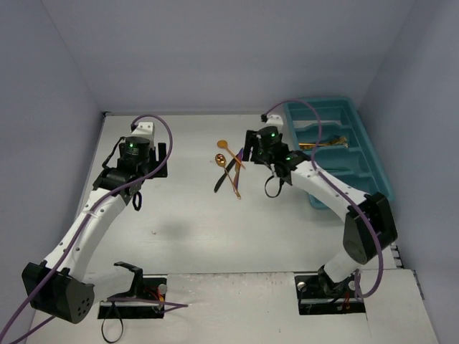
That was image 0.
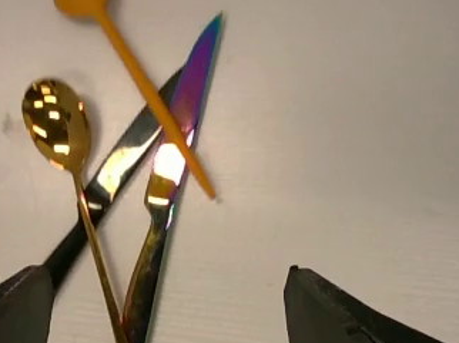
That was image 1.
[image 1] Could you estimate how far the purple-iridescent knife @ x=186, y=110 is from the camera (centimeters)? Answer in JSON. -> {"answer_cm": 32.3}
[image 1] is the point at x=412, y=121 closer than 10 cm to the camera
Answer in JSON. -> {"answer": false}
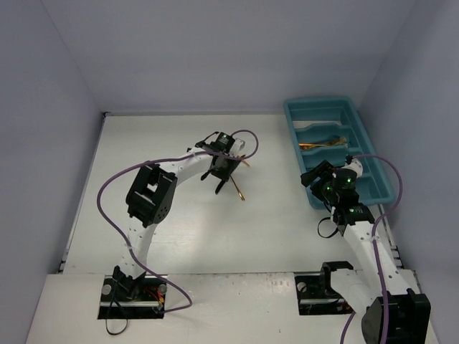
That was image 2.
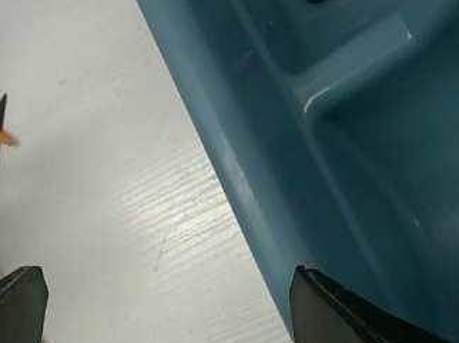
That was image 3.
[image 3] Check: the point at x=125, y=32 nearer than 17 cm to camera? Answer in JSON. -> {"answer": false}
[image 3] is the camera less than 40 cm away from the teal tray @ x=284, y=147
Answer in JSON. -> {"answer": true}
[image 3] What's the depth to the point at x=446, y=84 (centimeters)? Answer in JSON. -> {"answer_cm": 22.6}
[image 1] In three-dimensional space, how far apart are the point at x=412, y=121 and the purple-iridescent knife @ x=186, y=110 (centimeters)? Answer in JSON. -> {"answer_cm": 12.1}
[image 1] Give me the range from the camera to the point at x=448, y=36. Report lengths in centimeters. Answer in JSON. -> {"answer_cm": 31.1}
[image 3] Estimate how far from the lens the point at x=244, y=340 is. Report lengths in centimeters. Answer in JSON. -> {"answer_cm": 28.6}
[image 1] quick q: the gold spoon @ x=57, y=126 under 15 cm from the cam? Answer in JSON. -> {"answer": false}
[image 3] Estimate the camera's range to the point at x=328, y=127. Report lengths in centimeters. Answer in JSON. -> {"answer_cm": 22.7}
